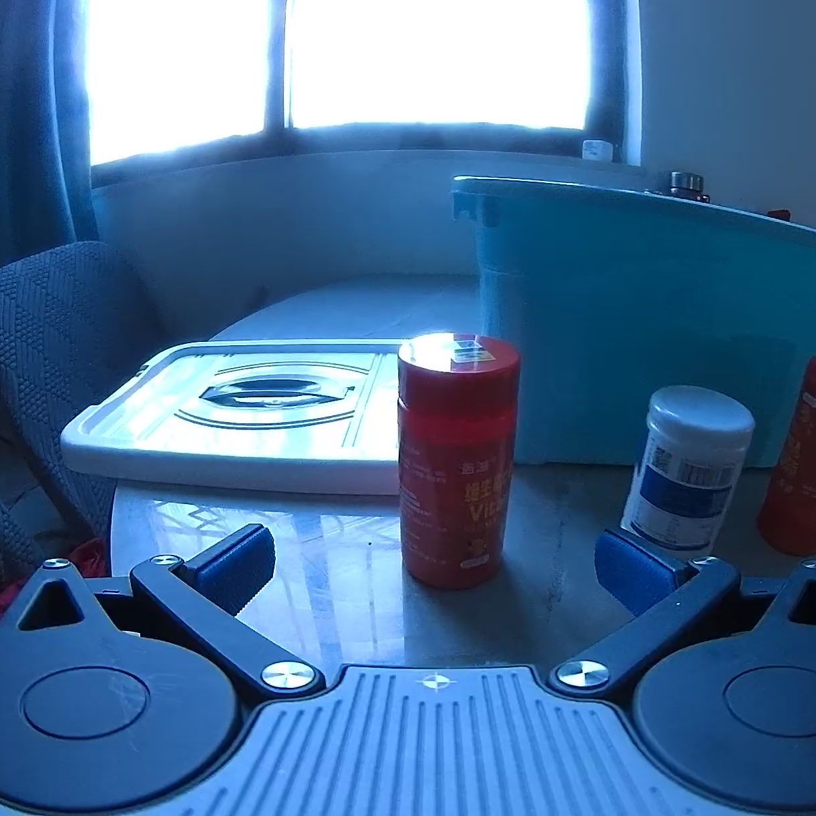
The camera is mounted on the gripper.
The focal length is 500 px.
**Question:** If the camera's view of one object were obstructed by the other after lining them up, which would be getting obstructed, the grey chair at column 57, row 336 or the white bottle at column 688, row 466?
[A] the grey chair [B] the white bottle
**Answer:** [A] the grey chair

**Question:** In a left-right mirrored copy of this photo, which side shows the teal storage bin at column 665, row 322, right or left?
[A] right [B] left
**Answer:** [B] left

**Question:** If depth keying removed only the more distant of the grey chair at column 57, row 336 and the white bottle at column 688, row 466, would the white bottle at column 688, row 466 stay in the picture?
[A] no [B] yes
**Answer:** [B] yes

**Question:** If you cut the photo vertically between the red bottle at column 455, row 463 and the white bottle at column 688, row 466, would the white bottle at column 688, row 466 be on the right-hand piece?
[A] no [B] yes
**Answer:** [B] yes

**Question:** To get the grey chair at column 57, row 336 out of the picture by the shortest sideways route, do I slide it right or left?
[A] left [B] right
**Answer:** [A] left

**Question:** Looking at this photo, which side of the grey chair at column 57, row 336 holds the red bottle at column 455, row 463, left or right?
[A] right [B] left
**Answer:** [A] right

